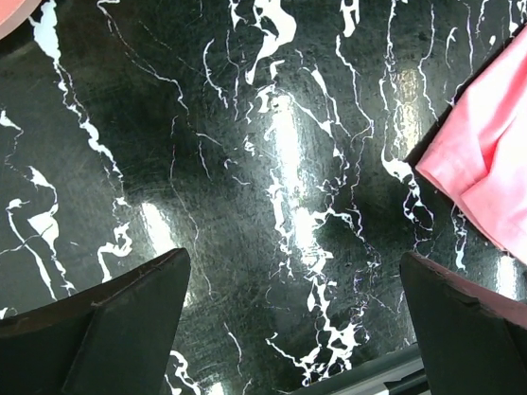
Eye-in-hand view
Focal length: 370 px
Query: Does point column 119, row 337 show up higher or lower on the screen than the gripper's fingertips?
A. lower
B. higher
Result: A
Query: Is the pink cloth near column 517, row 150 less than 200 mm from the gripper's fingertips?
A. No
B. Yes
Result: A
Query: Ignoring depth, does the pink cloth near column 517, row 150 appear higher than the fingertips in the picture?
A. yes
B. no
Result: A
